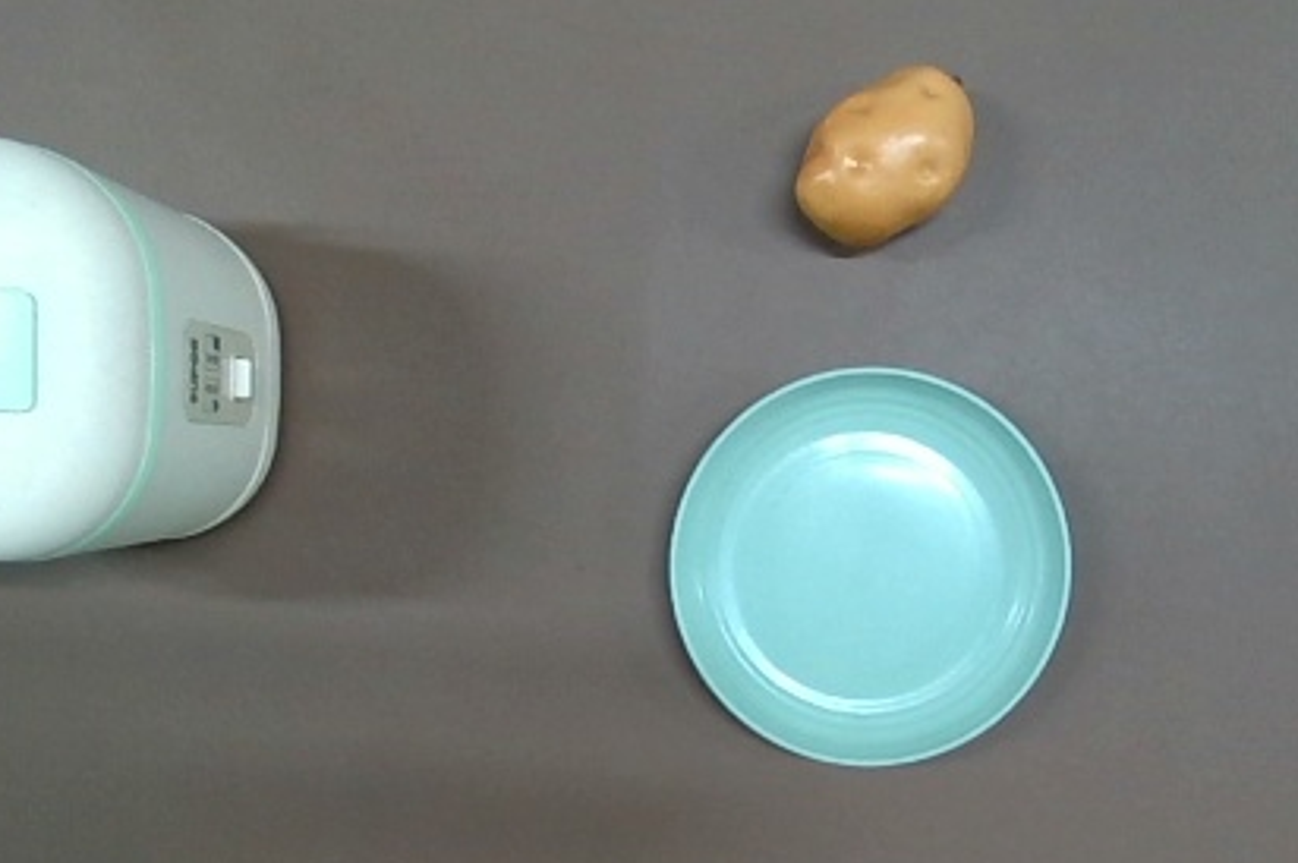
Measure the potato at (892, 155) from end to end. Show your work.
Real size ~ 8.8 cm
Edges: (802, 203), (972, 113)
Apparent size = sqrt((972 - 802)**2 + (203 - 113)**2) = 192 px
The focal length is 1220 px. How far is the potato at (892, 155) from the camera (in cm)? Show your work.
Distance from the camera = focal length * real size / apparent size = 1220 * 8.8 / 192 = 55.9 cm
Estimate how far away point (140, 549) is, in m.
0.629
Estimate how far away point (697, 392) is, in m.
0.615
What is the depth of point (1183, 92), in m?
0.595
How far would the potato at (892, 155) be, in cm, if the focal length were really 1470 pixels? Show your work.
Distance from the camera = focal length * real size / apparent size = 1470 * 8.8 / 192 = 67.4 cm
